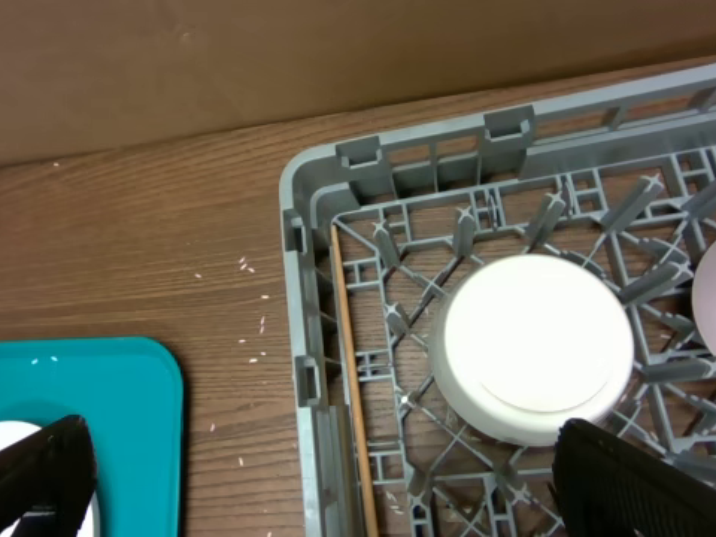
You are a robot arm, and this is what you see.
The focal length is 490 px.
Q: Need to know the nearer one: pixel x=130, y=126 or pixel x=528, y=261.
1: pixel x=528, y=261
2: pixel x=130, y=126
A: 1: pixel x=528, y=261
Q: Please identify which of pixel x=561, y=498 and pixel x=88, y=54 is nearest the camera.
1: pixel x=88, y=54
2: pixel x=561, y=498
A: 2: pixel x=561, y=498
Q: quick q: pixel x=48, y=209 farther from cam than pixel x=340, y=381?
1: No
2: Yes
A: 2: Yes
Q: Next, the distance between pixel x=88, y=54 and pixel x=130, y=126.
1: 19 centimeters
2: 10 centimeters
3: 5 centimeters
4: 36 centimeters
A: 2: 10 centimeters
